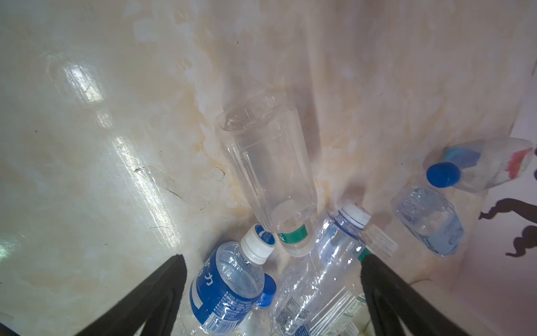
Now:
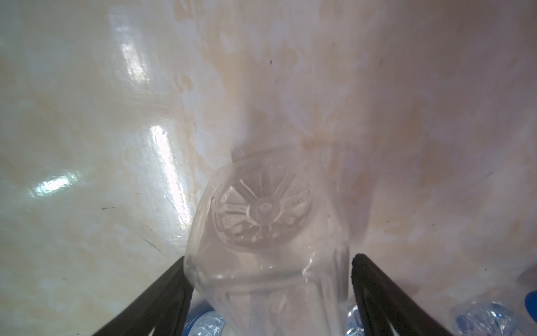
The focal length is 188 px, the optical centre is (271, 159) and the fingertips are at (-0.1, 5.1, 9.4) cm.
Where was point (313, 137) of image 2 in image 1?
[273, 86]
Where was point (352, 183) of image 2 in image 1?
[303, 115]
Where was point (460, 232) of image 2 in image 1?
[378, 139]
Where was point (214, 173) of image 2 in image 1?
[214, 121]
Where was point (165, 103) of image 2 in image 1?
[174, 80]
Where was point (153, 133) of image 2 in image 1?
[169, 102]
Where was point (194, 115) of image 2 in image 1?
[194, 85]
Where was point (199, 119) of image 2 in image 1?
[198, 87]
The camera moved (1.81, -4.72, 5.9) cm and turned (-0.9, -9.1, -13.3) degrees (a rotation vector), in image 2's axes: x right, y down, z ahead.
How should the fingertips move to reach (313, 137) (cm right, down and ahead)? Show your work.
Same point in image 1: (273, 86)
Lens distortion: small, but non-square pixels can throw off triangulation
Depth by eye ≈ 10.8 cm
Right of the camera = (x - centre x) * depth / focal length = (313 - 271) * 10.8 / 188 = 2.4 cm
Down from the camera = (y - centre y) * depth / focal length = (137 - 159) * 10.8 / 188 = -1.3 cm
Offset = (right, down, depth) - fingertips = (2.4, -1.3, 10.8) - (-0.1, 5.1, 9.4) = (2.5, -6.4, 1.4) cm
Between the fingers? no
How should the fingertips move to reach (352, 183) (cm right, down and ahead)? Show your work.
Same point in image 1: (303, 115)
Lens distortion: small, but non-square pixels can throw off triangulation
Depth by eye ≈ 12.3 cm
Right of the camera ≈ 5.3 cm
Down from the camera ≈ 1.4 cm
Offset = (right, down, depth) - fingertips = (5.3, 1.4, 12.3) - (-0.1, 5.1, 9.4) = (5.4, -3.7, 2.9) cm
Between the fingers? no
